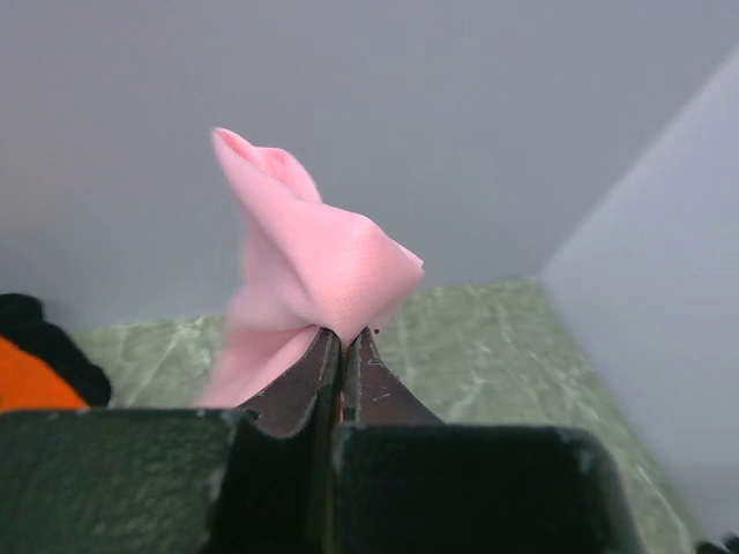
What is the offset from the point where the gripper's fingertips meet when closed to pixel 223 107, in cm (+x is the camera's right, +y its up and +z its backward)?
(-13.4, 18.4, -28.5)

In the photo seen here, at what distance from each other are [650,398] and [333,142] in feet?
2.247

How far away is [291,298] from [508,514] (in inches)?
4.82

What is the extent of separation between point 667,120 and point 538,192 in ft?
0.722

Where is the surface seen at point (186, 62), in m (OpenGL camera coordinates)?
(-0.158, 0.190, -0.391)

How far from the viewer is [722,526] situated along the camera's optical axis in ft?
2.251

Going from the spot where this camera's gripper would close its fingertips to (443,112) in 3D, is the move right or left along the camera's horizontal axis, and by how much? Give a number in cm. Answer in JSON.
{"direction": "right", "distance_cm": 9.6}

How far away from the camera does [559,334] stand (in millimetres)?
870

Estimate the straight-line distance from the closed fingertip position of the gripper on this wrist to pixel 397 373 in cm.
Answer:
57.0

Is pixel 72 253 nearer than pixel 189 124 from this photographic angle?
No

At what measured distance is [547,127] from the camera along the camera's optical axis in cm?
61.5

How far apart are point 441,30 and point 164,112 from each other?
0.282 metres

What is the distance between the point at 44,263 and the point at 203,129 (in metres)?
0.247

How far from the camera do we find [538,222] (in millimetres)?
797

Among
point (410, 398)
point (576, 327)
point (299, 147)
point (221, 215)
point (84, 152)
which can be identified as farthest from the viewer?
point (576, 327)

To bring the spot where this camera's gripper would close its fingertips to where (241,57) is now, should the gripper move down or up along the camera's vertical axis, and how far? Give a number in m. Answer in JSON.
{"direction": "up", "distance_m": 0.218}

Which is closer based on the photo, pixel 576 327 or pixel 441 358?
pixel 441 358

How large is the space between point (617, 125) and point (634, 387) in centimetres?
45.1

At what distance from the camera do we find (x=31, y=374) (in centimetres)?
45.4

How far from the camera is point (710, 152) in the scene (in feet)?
2.160

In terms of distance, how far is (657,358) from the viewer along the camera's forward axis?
75.2cm

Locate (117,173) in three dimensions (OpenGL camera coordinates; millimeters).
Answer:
(-251, 107, -449)

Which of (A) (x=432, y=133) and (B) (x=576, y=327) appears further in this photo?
(B) (x=576, y=327)

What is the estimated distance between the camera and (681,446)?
72.7cm

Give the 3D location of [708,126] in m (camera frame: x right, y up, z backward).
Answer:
(0.501, 0.226, -0.657)

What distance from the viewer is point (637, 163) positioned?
75.3 cm

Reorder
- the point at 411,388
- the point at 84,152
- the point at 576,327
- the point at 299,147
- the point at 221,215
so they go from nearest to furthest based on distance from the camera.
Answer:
the point at 84,152
the point at 299,147
the point at 221,215
the point at 411,388
the point at 576,327
